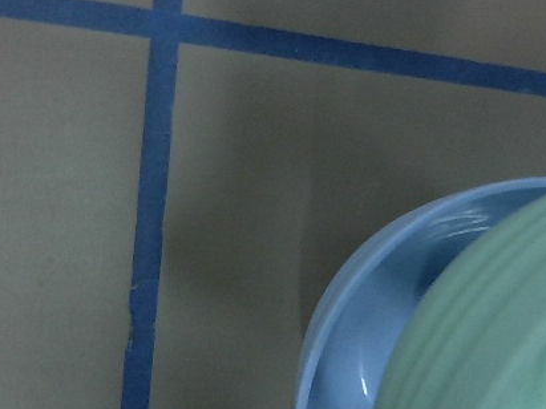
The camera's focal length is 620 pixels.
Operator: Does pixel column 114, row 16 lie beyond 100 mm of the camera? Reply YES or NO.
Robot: YES
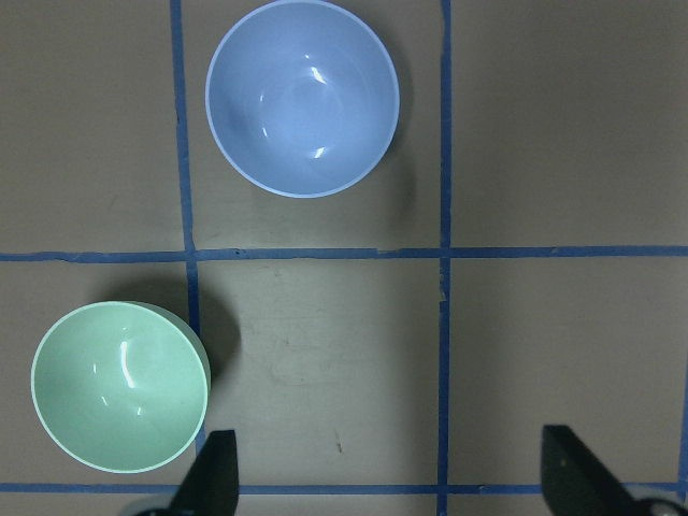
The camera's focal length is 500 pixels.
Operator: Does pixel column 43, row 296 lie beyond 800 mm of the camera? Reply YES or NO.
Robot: NO
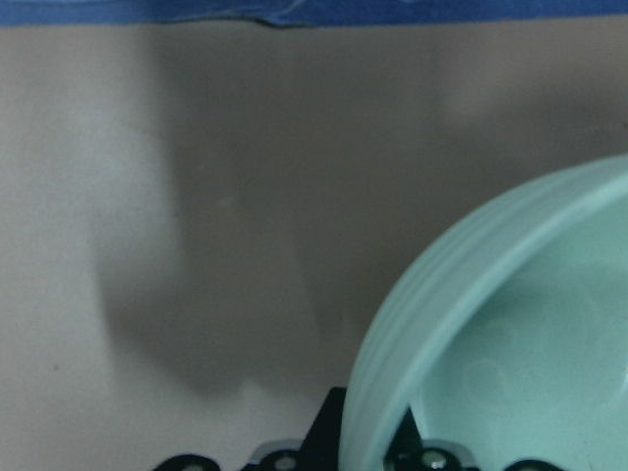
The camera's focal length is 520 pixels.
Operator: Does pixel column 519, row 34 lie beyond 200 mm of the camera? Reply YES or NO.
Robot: NO
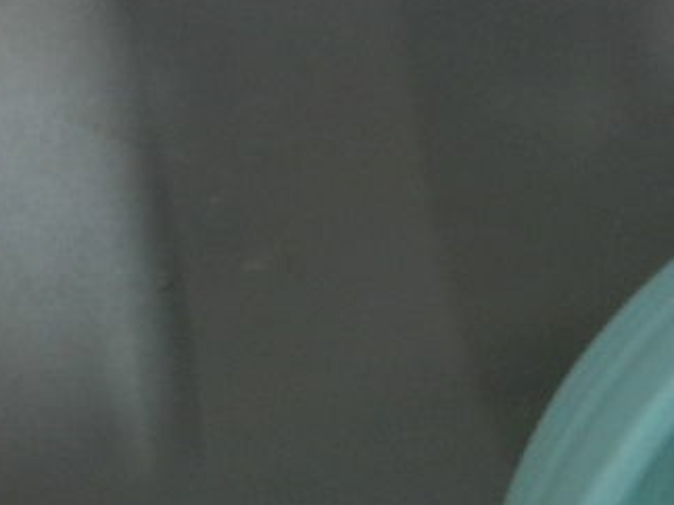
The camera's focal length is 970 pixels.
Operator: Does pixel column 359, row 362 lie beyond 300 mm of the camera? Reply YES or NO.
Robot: NO
